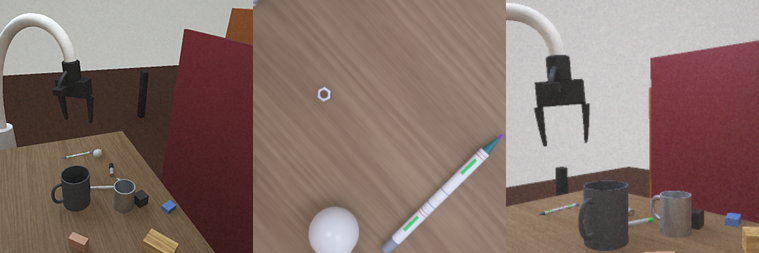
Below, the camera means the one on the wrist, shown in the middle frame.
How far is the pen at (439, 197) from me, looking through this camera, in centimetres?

Approx. 30.0 cm.

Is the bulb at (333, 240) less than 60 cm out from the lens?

Yes.

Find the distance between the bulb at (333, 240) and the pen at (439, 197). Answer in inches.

Approx. 3.3 in.

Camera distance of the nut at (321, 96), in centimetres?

Approx. 31.2 cm.

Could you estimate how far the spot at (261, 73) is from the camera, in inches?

Approx. 12.6 in.

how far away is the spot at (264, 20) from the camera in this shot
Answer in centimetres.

Approx. 31.6 cm.

